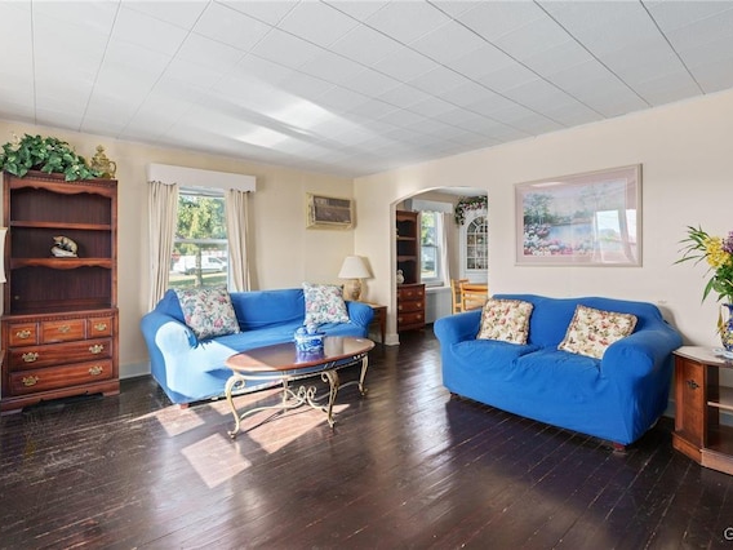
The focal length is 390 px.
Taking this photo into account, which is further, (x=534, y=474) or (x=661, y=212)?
(x=661, y=212)

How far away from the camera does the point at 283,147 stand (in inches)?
171

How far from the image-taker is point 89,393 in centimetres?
352

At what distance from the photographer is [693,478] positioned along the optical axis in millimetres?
2271

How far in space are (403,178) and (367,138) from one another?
4.64ft

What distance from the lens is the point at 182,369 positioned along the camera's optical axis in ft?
10.8

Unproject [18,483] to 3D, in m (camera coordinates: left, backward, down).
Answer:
(1.96, -2.16, 1.17)

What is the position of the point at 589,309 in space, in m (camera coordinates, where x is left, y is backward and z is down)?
(-1.84, -3.30, 0.28)

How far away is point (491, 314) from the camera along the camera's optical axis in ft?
12.3

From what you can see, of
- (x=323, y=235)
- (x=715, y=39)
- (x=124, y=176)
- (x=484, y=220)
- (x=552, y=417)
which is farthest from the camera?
(x=484, y=220)

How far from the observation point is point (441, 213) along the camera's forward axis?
7.55 m

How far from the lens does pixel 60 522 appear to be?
186 centimetres

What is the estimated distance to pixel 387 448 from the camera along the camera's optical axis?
2606mm

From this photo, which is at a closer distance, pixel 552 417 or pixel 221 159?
pixel 552 417

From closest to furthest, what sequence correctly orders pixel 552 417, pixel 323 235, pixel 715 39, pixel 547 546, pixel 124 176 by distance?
pixel 547 546, pixel 715 39, pixel 552 417, pixel 124 176, pixel 323 235

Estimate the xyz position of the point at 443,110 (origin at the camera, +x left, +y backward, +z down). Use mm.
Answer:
(-642, -3309, -1381)

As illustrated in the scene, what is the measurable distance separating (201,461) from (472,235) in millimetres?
6466

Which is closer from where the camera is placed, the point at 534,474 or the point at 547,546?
the point at 547,546

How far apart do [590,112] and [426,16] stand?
2.11 metres

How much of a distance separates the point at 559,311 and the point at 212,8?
11.1 feet

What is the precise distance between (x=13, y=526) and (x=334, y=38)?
2.95 m

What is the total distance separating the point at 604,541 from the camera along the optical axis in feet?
5.80

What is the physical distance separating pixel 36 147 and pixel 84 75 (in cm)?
119
